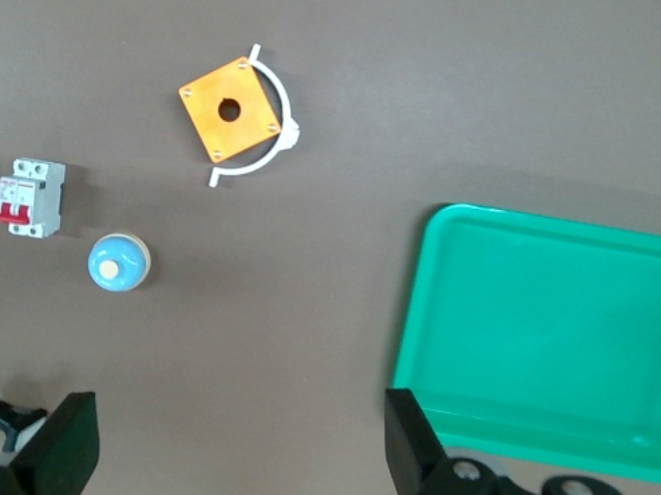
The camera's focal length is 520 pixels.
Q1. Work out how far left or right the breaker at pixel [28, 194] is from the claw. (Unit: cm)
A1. Roughly 23 centimetres to the left for the breaker at pixel [28, 194].

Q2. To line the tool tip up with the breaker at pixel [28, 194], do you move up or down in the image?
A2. It's up.

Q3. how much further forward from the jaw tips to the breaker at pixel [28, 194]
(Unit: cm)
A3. Roughly 35 centimetres.

